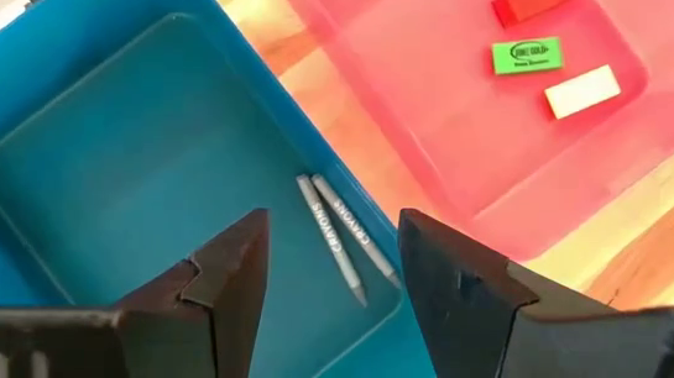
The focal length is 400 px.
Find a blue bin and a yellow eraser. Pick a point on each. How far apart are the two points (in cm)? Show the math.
Blue bin: at (113, 130), depth ≈ 25.1 cm
Yellow eraser: at (583, 92), depth ≈ 25.3 cm
Offset across the image ≈ 29.9 cm
Depth offset = 25.3 - 25.1 = 0.2 cm
Total distance = √(offset across the image² + depth offset²) = √(29.9² + 0.2²) = 29.9 cm
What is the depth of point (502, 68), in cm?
25.2
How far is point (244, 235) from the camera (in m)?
0.09
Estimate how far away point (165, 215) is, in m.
0.25
